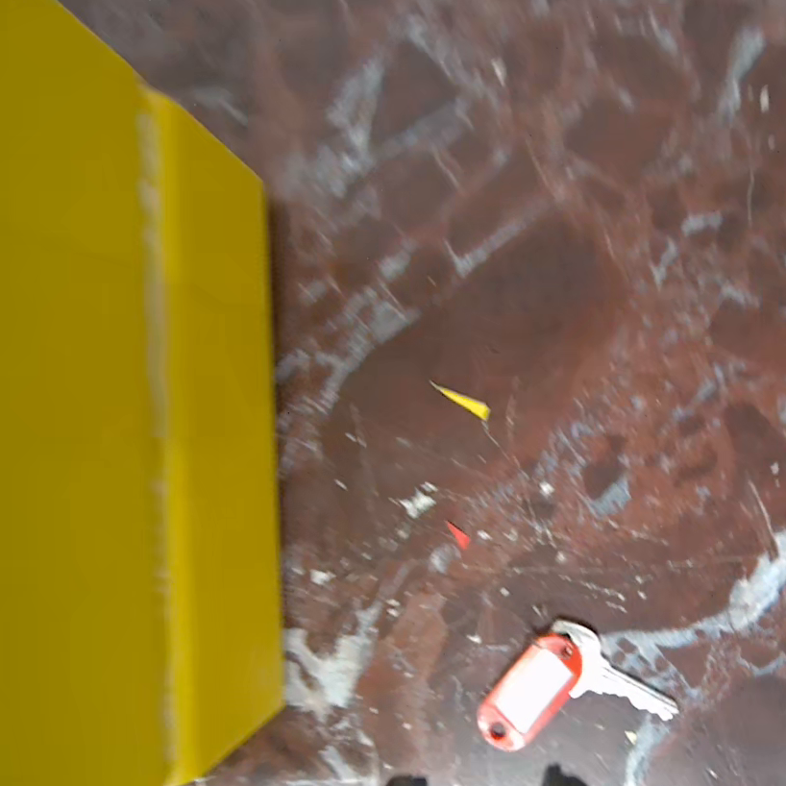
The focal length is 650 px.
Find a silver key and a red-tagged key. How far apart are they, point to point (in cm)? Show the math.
Silver key: pixel (601, 679), depth ~ 24.7 cm
Red-tagged key: pixel (536, 683), depth ~ 24.8 cm
Difference in the image plane ~ 2.5 cm
Depth difference = 24.8 - 24.7 = 0.1 cm
Total distance = sqrt(difference in the image plane**2 + depth difference**2) = sqrt(2.5**2 + 0.1**2) = 2.5 cm
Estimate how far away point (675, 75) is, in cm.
25.1
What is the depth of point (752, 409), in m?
0.24
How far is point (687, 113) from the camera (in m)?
0.25
